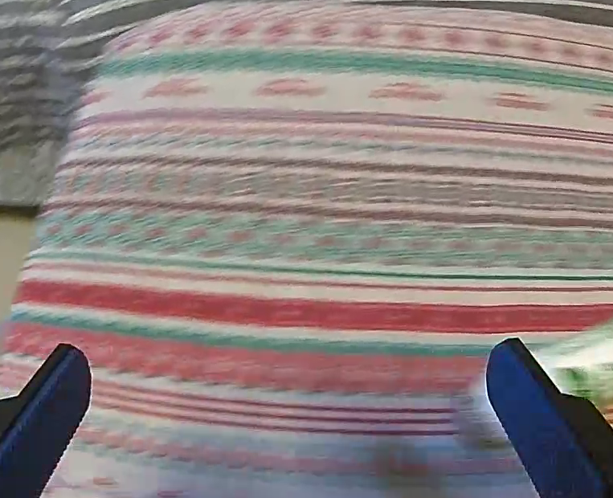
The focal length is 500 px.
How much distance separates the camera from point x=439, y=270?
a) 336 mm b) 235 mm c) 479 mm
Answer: b
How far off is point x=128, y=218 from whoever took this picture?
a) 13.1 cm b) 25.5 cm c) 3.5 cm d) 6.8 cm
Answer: b
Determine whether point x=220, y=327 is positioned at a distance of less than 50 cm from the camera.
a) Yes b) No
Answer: a
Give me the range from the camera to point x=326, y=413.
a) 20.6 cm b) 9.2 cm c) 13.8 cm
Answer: a
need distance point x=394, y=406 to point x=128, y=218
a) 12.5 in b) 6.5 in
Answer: b
